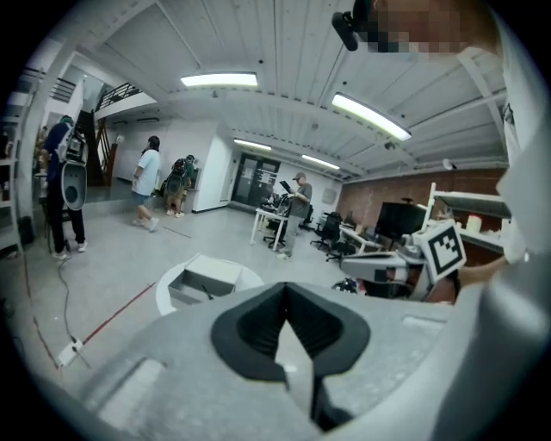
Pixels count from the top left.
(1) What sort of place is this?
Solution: An indoor workshop or lab space
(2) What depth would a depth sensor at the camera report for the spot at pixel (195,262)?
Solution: 0.55 meters
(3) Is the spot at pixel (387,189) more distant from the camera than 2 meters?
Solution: Yes
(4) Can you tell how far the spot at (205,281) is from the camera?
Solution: 0.50 meters
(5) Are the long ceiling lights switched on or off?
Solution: The ceiling lights are switched on.
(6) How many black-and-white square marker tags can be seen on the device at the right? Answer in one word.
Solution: One
